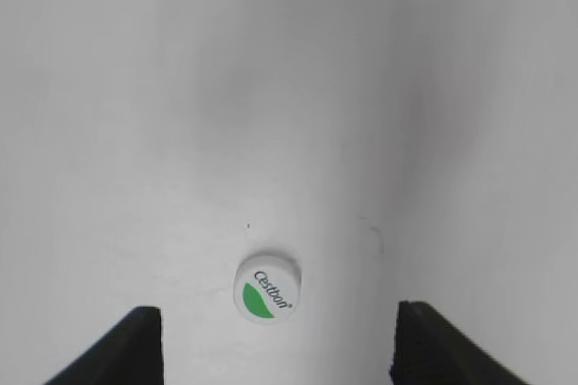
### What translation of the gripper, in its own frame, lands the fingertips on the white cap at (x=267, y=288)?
Left 0.5 centimeters, down 4.3 centimeters, forward 9.9 centimeters.

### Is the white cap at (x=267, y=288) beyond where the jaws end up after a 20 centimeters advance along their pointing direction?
No.

